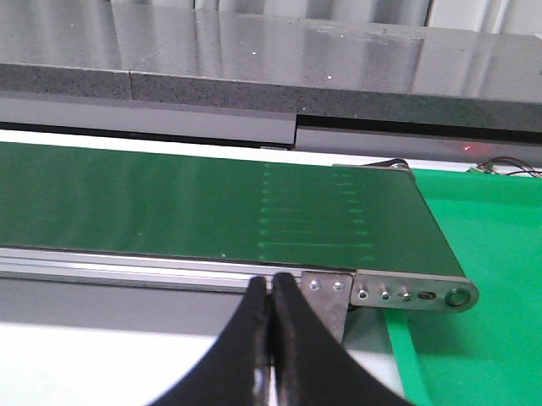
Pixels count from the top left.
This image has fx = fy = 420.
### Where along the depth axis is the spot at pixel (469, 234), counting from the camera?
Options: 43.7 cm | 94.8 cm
43.7 cm

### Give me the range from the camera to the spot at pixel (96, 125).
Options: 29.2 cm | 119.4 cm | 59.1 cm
59.1 cm

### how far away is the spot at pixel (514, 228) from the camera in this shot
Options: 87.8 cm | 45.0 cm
45.0 cm

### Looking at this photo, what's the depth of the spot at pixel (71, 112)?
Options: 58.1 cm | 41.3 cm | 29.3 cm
58.1 cm

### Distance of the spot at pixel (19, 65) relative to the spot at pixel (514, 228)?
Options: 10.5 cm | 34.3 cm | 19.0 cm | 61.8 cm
61.8 cm

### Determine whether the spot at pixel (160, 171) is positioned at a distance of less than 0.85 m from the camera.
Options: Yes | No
Yes

